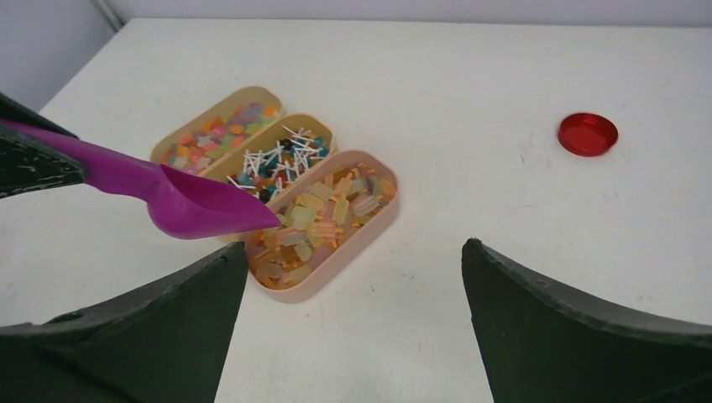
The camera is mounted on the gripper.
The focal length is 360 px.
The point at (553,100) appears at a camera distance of 48.7cm.
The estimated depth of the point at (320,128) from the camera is 46.8cm.
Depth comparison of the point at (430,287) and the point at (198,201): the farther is the point at (430,287).
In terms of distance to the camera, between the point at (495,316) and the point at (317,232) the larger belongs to the point at (317,232).
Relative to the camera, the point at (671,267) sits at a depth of 34.8cm.
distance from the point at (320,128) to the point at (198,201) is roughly 22.6cm
